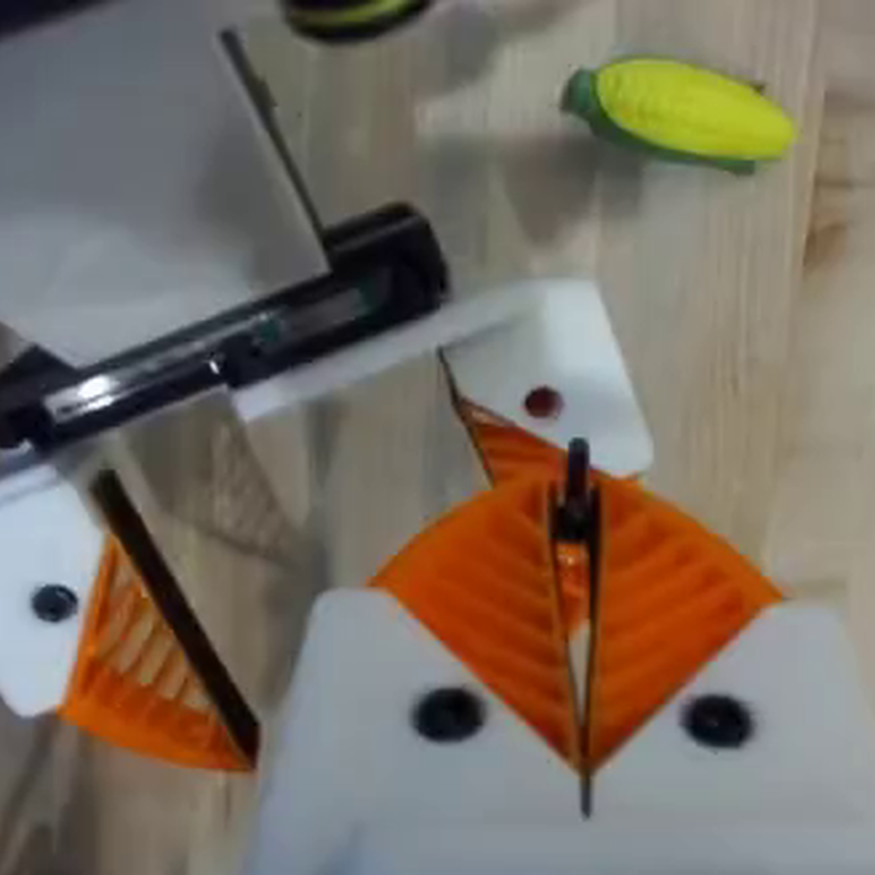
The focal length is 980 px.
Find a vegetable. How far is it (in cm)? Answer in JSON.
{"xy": [676, 113], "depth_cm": 36.2}
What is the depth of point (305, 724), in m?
0.136
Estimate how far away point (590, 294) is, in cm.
22.8
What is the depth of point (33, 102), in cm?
12.1
